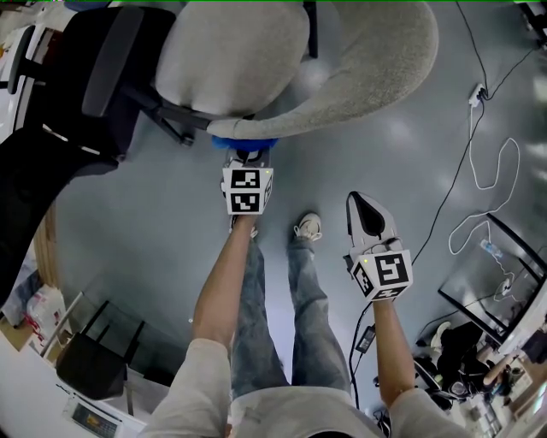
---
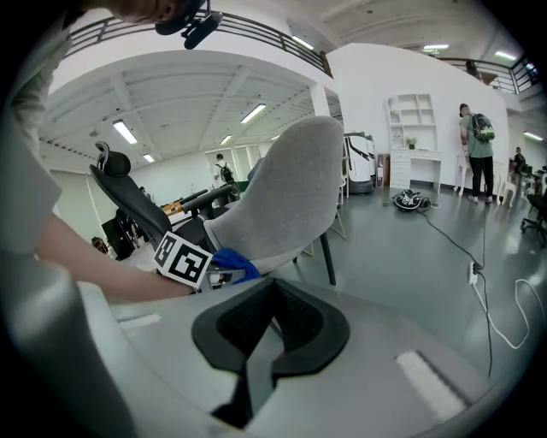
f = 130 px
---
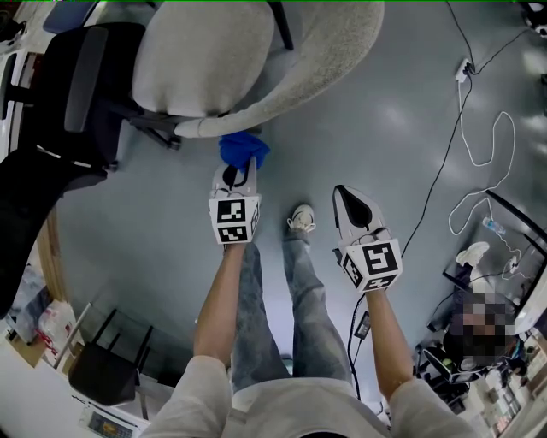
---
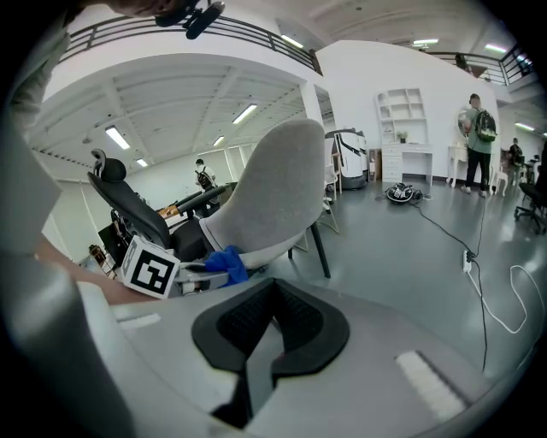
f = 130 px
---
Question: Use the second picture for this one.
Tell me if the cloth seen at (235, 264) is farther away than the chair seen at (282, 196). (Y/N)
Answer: Y.

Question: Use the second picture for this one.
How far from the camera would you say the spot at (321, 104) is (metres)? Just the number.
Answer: 2.09

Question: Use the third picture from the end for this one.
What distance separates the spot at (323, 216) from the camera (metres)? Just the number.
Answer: 0.29

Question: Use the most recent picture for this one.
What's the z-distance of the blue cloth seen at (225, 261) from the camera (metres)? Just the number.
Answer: 0.27

